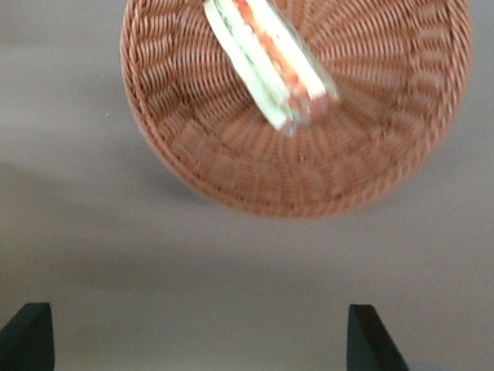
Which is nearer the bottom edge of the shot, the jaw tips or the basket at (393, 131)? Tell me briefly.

The jaw tips are closer to the bottom edge than the basket at (393, 131).

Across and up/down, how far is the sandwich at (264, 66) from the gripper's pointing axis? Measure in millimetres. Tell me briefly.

It's 31mm to the right and 78mm up.

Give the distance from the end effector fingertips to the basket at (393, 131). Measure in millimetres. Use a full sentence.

Measured at the fingertips, my distance to the basket at (393, 131) is 344mm.

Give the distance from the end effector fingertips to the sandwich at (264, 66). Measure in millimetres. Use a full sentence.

Measured at the fingertips, my distance to the sandwich at (264, 66) is 247mm.

